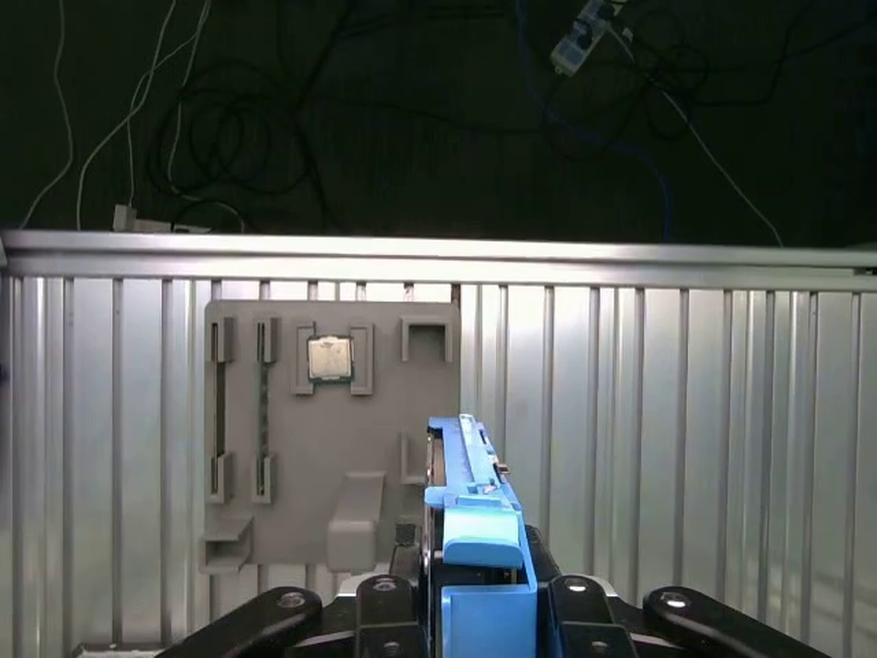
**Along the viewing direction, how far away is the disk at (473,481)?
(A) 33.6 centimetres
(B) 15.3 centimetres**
(B) 15.3 centimetres

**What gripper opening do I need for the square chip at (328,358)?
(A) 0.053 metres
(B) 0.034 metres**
(B) 0.034 metres

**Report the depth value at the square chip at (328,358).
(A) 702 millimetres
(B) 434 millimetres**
(B) 434 millimetres

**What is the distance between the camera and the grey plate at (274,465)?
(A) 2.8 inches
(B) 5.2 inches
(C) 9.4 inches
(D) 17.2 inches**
(D) 17.2 inches

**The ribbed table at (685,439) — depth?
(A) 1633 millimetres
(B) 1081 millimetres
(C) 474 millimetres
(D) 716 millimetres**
(C) 474 millimetres

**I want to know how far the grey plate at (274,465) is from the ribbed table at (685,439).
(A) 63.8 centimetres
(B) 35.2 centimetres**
(B) 35.2 centimetres

